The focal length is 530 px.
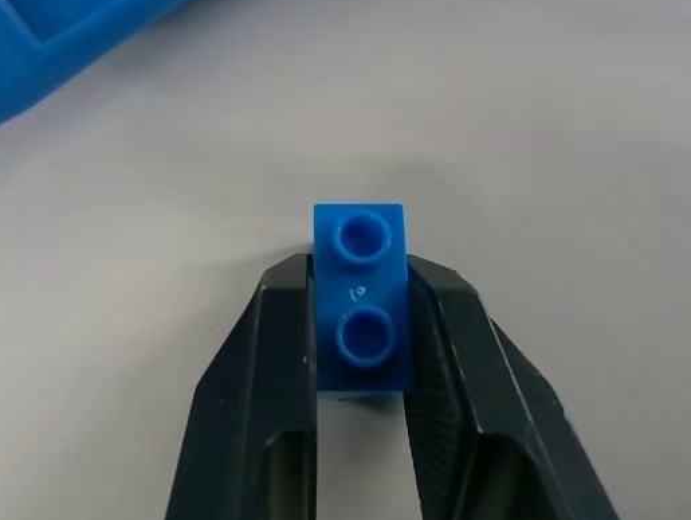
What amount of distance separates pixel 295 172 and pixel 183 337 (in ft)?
0.143

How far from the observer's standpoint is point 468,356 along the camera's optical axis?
0.221 feet

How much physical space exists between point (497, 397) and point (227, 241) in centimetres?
6.9

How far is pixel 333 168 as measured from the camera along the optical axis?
0.392ft

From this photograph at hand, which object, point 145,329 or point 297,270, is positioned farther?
point 145,329

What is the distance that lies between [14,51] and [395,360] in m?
0.085

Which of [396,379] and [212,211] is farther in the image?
[212,211]

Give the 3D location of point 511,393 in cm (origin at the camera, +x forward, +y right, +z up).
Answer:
(6.4, 2.0, -1.6)

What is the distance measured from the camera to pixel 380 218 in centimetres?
8.8

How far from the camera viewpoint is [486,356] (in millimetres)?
68

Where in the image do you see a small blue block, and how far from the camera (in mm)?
(357,313), 83 mm

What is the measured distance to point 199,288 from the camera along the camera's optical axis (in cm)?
11.0

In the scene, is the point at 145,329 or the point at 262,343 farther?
the point at 145,329

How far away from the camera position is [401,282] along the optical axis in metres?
0.087

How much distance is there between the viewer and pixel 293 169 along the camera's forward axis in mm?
120

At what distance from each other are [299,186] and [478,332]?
6.0cm

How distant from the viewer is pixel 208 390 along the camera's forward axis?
6.5 cm

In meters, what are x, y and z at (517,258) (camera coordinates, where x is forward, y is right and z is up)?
(0.111, 0.035, 0.000)
